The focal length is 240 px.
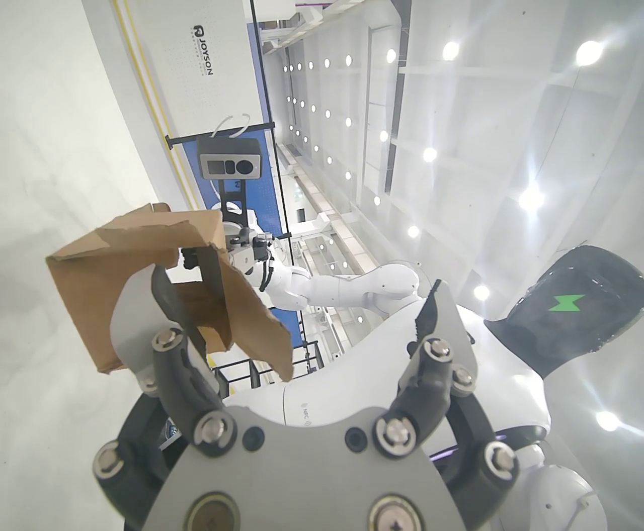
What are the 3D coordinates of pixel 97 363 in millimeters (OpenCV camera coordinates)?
(-126, 56, 137)

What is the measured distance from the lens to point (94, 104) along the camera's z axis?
0.367 meters

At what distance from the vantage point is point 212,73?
2247 mm

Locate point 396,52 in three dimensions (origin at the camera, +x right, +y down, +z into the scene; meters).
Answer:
(1.629, -4.010, 4.191)

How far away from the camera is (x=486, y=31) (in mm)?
2926

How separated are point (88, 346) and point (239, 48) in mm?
3012

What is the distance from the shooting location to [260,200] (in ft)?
10.408

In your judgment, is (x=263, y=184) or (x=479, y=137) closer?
(x=263, y=184)

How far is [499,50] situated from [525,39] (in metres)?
0.327

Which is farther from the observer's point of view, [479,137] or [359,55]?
[359,55]

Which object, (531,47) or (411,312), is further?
(531,47)

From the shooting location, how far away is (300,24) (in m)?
4.893

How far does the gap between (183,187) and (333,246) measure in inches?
183.76

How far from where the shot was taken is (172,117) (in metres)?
2.415

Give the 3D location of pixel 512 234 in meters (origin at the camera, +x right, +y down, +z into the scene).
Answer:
(3.158, -0.554, 3.572)

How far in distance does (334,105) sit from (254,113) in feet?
15.051

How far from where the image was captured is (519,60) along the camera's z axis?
2.751m

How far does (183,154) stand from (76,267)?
10.190 ft

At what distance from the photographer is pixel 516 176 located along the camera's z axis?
3.309m

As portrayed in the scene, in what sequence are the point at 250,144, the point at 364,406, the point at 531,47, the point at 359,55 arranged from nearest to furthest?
the point at 250,144 < the point at 364,406 < the point at 531,47 < the point at 359,55

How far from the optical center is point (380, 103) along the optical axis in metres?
4.901

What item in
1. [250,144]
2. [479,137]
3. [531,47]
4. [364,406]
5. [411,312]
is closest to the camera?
[250,144]

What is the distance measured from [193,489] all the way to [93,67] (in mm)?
613
